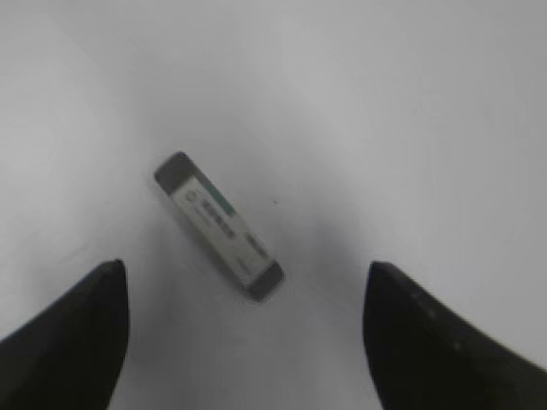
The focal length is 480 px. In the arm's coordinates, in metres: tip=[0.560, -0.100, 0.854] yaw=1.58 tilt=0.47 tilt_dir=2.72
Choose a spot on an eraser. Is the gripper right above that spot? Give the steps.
Eraser: at (220, 225)
Going straight down, the gripper lands at: (204, 267)
Offset right in the image ≈ 0.005 m
Offset up in the image ≈ 0.017 m
Image right, in the arm's axes = (cos(yaw), sin(yaw)) = (cos(1.58), sin(1.58)) = (-0.009, 1.000)
Image up, in the arm's axes = (-sin(yaw), cos(yaw)) = (-1.000, -0.009)
Move = offset right × image right + offset up × image up = 0.005 × (-0.009, 1.000) + 0.017 × (-1.000, -0.009) = (-0.017, 0.005) m
New position = tip + move = (0.560, -0.100) + (-0.017, 0.005) = (0.543, -0.095) m
Length of the move = √((-0.017)² + 0.005²) = 0.018 m
Lined up (within 0.02 m)? 0.018 < 0.02, so yes
